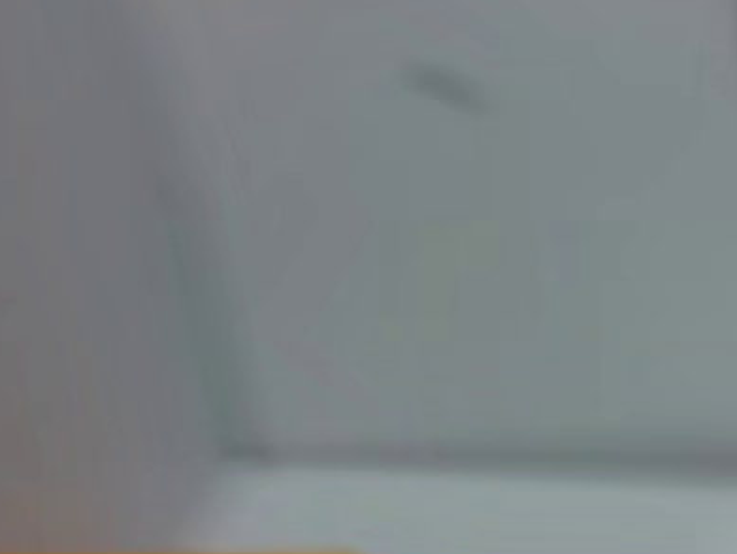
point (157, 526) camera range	0.737 m
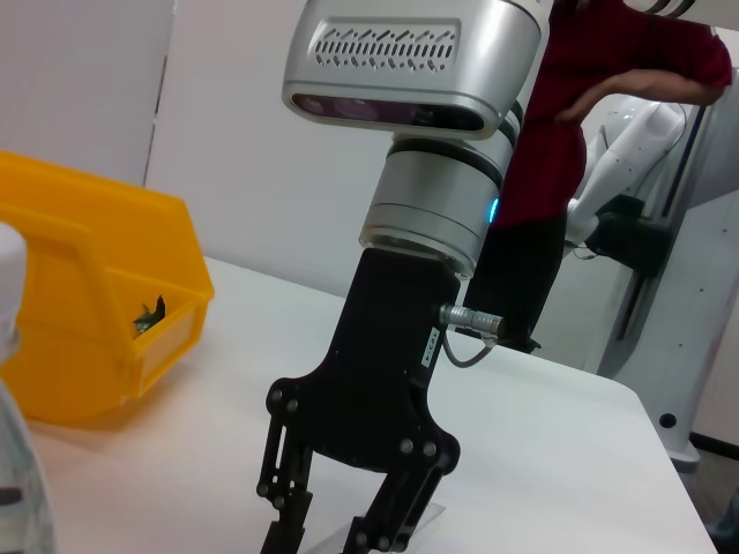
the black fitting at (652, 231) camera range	1.849 m
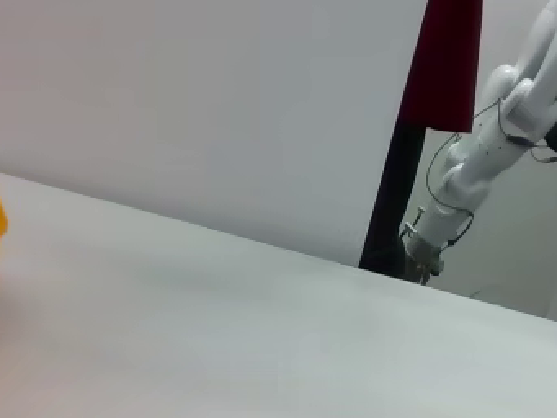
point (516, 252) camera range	2.557 m
